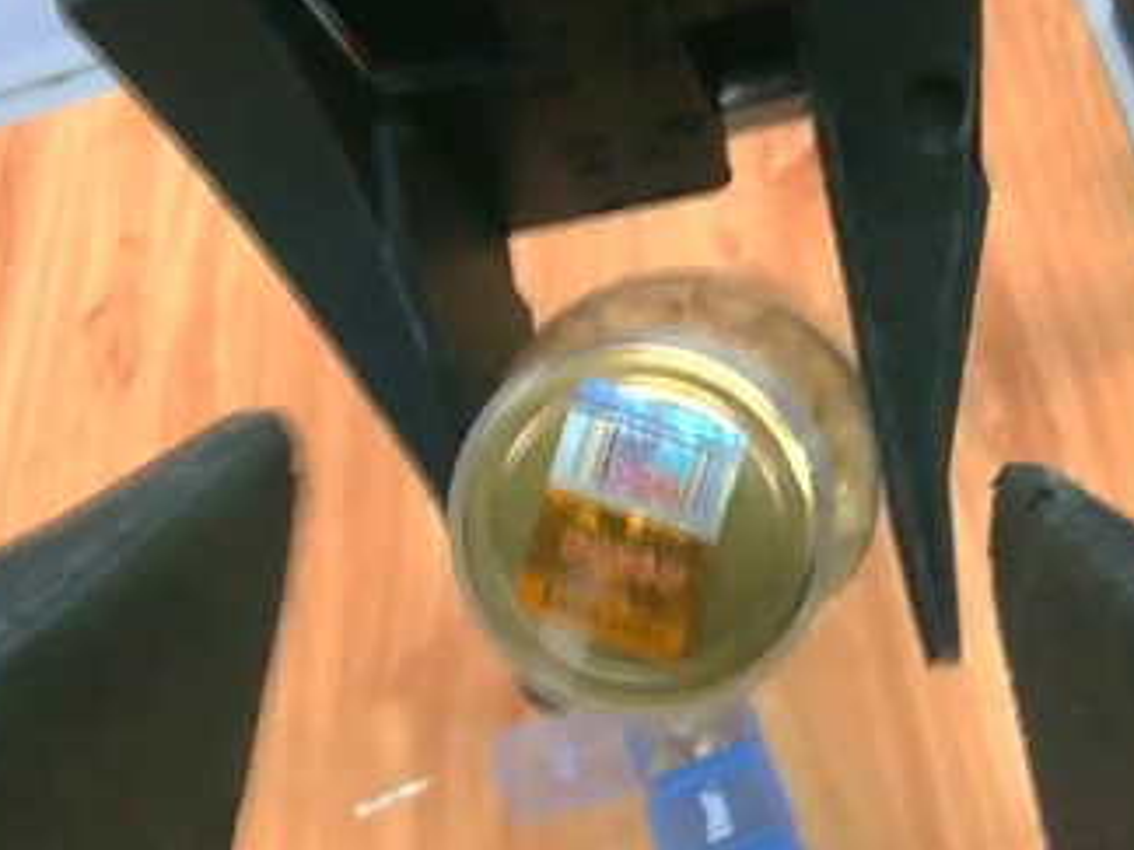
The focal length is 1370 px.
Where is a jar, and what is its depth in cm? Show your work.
Location: (666, 484)
Endpoints: (510, 372), (809, 620)
Size in the image = √((809 - 510)² + (620 - 372)²) = 388 px
Actual size ≈ 4.0 cm
Depth = focal length × actual size / size in the image = 1370 × 4.0 / 388 = 14.1 cm
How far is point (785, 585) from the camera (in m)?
0.137
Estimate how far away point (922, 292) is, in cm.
16.8
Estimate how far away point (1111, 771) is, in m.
0.107
